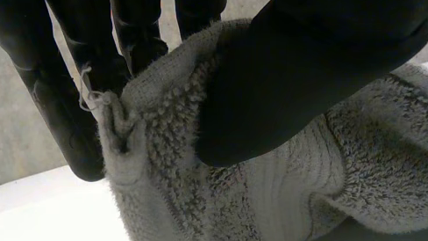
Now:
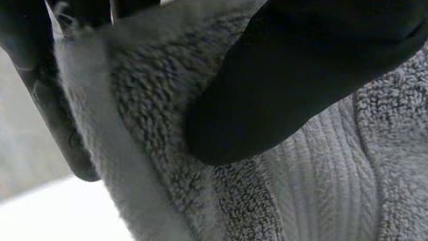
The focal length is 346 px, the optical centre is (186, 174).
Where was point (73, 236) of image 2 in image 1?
[75, 206]
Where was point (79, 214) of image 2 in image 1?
[85, 189]
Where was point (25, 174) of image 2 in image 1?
[40, 154]
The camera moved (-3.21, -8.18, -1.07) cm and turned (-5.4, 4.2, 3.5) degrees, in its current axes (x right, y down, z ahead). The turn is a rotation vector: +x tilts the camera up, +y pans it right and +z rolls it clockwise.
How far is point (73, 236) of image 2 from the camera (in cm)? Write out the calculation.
In image 1: (75, 206)
Lens distortion: small
With the camera's turn undone = (75, 206) rotated by (5.4, -4.2, -3.5) degrees = (48, 181)
Disparity in y = 181 − 236 = -55 px
Pixels from centre = 181 − 174 = 7 px
Depth = (focal length × move down − pixels from centre × move ahead) ÷ disparity = (346 × (-8.18) − 7 × (-1.07)) ÷ (-55) = (-2830.28 − (-7.49)) ÷ (-55) = -2822.79 ÷ (-55) = 51.3 cm
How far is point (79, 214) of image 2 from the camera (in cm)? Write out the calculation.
In image 1: (85, 189)
Lens distortion: small
With the camera's turn undone = (85, 189) rotated by (5.4, -4.2, -3.5) degrees = (57, 163)
Disparity in y = 163 − 214 = -51 px
Pixels from centre = 163 − 174 = -11 px
Depth = (focal length × move down − pixels from centre × move ahead) ÷ disparity = (346 × (-8.18) − (-11) × (-1.07)) ÷ (-51) = (-2830.28 − 11.77) ÷ (-51) = -2842.05 ÷ (-51) = 55.7 cm
